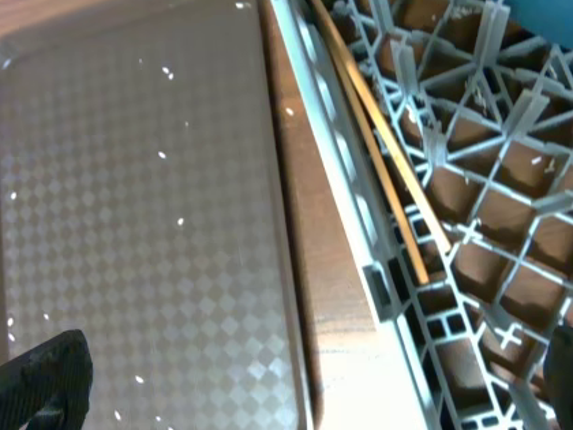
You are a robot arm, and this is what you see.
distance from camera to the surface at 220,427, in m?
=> about 0.348 m
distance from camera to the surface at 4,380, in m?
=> about 0.076 m
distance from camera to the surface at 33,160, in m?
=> about 0.429 m
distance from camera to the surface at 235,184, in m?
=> about 0.357 m
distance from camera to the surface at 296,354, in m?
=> about 0.330 m
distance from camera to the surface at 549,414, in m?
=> about 0.084 m
